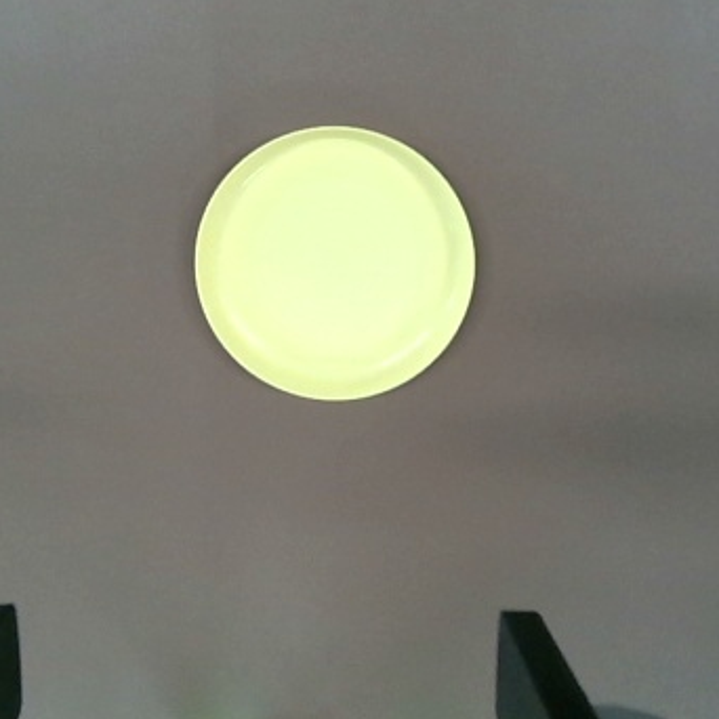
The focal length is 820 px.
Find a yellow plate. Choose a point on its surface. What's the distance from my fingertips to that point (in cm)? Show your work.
Where the fingertips would meet: at (267, 631), depth ≈ 16.4 cm
Yellow plate: at (337, 247), depth ≈ 55.1 cm
Forward = object depth − fingertip depth = 55.1 − 16.4 = 38.7 cm
Right of the fingertips ≈ 2.2 cm
Down from the fingertips ≈ -11.9 cm
Total distance = √(forward² + right² + down²) = √(38.7² + 2.2² + (-11.9)²) = 40.5 cm
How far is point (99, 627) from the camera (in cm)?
65.2
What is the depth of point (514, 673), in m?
0.14
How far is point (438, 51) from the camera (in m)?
0.51
